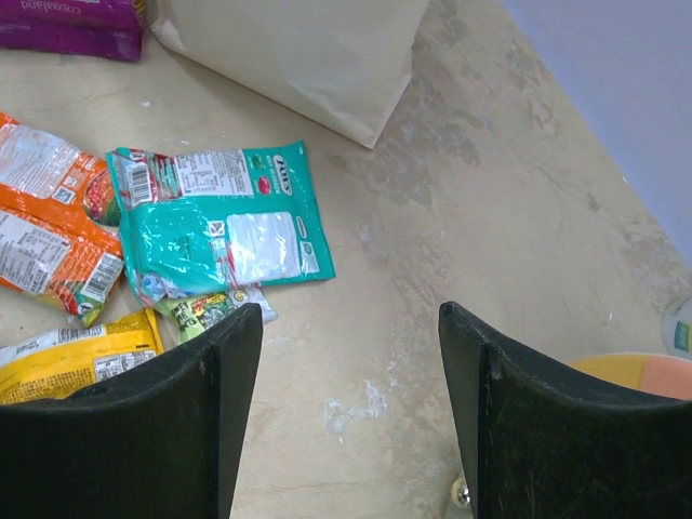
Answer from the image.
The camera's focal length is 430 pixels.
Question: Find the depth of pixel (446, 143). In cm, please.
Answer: It's roughly 47.6 cm from the lens.

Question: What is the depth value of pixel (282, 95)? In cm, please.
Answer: Roughly 41.8 cm from the viewpoint.

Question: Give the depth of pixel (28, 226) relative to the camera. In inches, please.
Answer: 12.1 in or so.

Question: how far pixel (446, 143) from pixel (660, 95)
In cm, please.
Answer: Just about 24.7 cm.

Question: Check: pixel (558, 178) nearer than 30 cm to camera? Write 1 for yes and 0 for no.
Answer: 0

